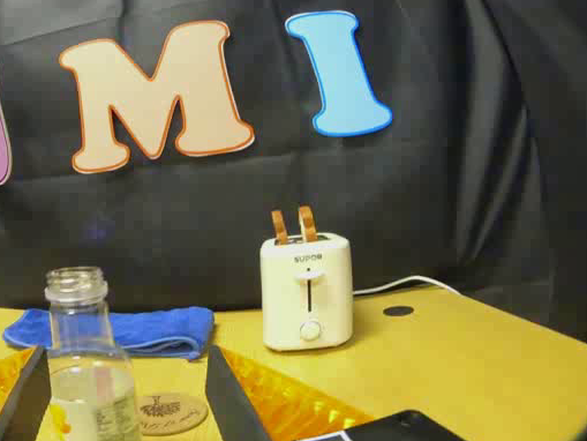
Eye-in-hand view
* **the point at x=21, y=278 depth:** 64 centimeters
* **camera depth of the coaster at x=171, y=412:** 31 centimeters
* **the point at x=167, y=219 observed depth:** 68 centimeters
* **closer to viewer the point at x=303, y=435 vs the point at x=188, y=233:** the point at x=303, y=435
* **the point at x=317, y=53 depth from viewpoint:** 70 centimeters
* **real distance the coaster at x=171, y=412 to the point at x=188, y=233:** 44 centimeters
* **depth to the point at x=224, y=80:** 68 centimeters
* **distance camera to the point at x=264, y=17:** 70 centimeters
